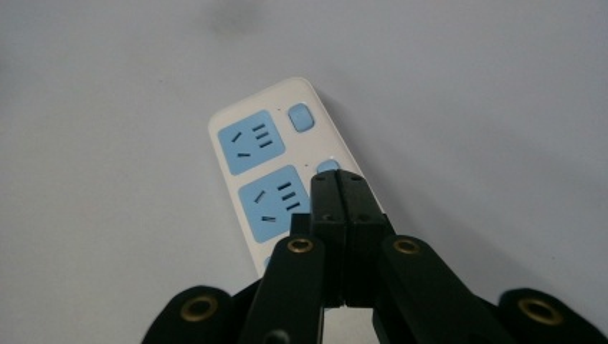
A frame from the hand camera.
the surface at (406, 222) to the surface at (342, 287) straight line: 11.1 centimetres
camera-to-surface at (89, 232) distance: 21.2 centimetres
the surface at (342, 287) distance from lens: 7.9 centimetres
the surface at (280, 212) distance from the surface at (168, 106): 14.3 centimetres
